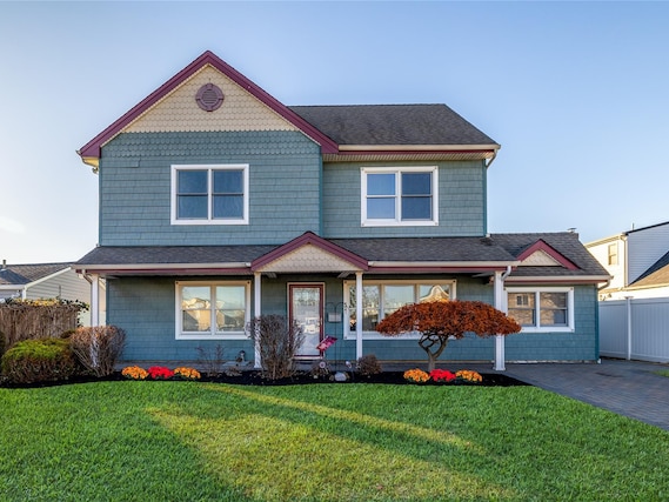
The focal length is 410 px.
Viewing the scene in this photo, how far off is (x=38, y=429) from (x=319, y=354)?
7241 millimetres

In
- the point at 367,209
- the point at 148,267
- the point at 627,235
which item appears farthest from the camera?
the point at 627,235

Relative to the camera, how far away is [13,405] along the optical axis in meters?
6.69

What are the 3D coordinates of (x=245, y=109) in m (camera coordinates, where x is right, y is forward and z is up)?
(-2.58, 11.84, 4.06)

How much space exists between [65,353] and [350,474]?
7.60 metres

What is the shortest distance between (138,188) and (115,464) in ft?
29.0

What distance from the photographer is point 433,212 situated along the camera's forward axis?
12410 millimetres

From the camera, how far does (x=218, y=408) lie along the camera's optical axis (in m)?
6.70

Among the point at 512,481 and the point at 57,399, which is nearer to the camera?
the point at 512,481

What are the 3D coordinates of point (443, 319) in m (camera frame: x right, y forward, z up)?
(2.38, 9.16, -1.49)

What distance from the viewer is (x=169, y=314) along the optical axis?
11.9 m

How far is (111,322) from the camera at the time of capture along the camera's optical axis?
461 inches

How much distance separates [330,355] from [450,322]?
409 cm

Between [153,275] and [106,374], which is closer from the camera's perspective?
[106,374]

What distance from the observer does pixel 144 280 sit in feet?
38.9

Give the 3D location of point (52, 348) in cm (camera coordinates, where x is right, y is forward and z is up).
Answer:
(-620, 890, -214)

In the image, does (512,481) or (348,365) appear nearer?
(512,481)

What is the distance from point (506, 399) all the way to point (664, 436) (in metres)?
2.24

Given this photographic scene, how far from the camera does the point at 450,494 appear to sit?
4.17m

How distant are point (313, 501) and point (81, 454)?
9.72ft

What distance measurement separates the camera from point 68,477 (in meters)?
4.36

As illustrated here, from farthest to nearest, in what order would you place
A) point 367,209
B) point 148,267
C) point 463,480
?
point 367,209
point 148,267
point 463,480

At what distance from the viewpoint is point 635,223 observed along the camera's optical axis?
2415 cm
